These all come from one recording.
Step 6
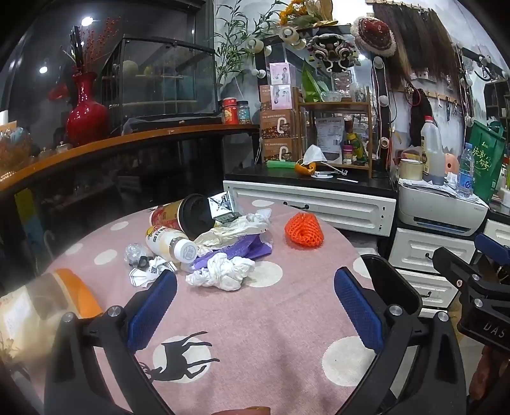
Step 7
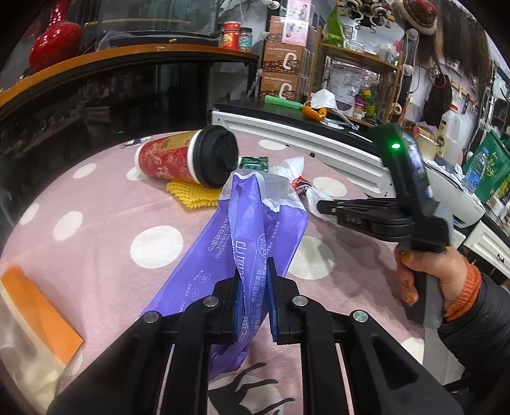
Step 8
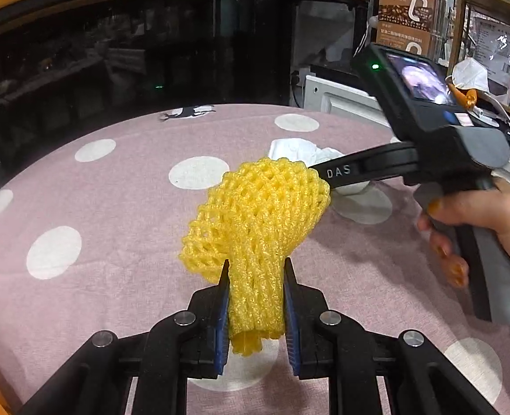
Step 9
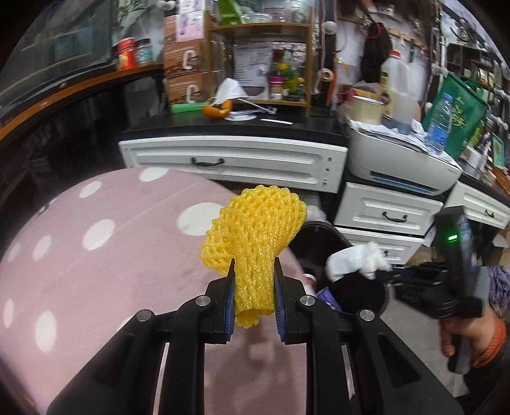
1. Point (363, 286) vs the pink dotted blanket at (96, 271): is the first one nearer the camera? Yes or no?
no
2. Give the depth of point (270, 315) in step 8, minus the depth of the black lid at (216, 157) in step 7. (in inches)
-5.3 in
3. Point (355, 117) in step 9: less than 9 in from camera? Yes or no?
no
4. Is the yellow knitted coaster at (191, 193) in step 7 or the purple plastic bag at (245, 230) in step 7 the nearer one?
the purple plastic bag
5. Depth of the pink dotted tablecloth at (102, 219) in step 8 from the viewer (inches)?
9.8 in
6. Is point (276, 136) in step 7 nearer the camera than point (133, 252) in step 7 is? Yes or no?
no
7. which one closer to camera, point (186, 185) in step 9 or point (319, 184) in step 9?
point (186, 185) in step 9
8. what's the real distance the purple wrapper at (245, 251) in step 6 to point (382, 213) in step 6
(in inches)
21.9 in
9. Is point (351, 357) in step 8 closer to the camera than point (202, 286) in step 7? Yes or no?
yes
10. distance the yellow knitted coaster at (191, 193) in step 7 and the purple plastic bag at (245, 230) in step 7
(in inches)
7.2 in
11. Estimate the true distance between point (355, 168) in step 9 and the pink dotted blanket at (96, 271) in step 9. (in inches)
24.5 in
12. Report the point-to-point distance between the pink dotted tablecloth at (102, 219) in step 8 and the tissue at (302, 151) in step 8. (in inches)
9.0 in
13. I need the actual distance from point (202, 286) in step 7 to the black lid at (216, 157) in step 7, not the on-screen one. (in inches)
6.5 in
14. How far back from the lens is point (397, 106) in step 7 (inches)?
24.9 in
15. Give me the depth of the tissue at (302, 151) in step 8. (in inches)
11.8 in
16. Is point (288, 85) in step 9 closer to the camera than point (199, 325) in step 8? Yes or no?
no
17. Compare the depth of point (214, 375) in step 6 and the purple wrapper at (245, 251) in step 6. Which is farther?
the purple wrapper at (245, 251) in step 6
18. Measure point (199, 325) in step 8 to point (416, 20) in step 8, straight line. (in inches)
35.8 in
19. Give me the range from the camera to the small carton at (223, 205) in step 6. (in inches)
14.3 in
